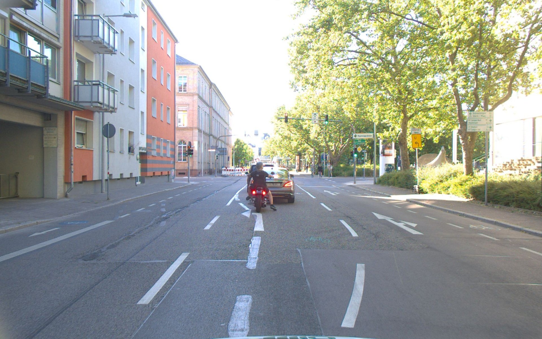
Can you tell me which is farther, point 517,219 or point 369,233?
point 517,219

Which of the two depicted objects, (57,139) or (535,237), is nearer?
(535,237)

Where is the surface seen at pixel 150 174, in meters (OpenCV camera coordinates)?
(-9.05, 0.55, 32.90)

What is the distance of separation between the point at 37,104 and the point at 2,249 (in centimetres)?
971

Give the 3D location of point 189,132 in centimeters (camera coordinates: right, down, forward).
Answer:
(-1107, -425, 5864)

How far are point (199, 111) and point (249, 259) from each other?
55.1m

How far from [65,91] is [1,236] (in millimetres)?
10306

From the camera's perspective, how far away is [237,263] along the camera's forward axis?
23.7 feet

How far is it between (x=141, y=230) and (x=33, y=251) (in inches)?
117

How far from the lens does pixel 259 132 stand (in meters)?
62.4

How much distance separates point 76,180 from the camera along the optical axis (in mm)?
20132

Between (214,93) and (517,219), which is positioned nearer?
(517,219)

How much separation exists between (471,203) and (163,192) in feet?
54.1

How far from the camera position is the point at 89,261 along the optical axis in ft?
25.2

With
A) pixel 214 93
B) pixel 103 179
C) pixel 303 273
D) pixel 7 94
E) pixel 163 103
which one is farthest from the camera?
pixel 214 93

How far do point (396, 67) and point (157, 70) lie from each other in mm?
17781

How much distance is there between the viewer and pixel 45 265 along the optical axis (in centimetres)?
732

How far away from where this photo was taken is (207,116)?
69531mm

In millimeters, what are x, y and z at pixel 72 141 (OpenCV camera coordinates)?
(-8711, -1020, 19557)

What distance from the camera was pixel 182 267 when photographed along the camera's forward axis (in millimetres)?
6917

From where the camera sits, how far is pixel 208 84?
68972mm

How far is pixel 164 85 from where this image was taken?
37537 millimetres

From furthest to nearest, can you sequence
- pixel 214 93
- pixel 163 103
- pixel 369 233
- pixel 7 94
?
pixel 214 93, pixel 163 103, pixel 7 94, pixel 369 233
